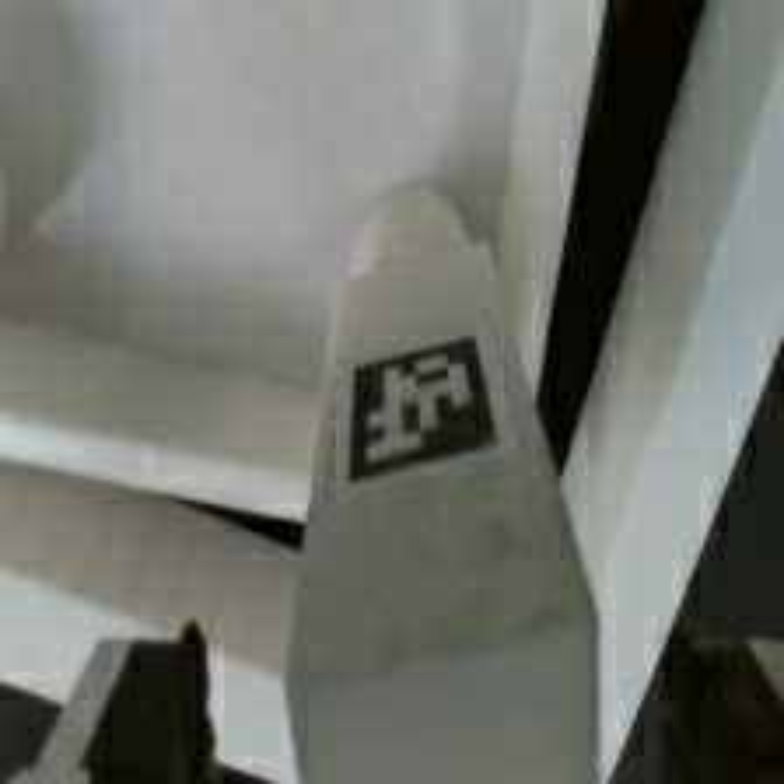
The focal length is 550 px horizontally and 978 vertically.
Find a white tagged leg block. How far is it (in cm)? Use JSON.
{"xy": [446, 631], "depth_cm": 5.2}
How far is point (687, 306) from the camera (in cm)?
11.6
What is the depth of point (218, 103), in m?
0.128
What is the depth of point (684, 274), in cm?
11.8
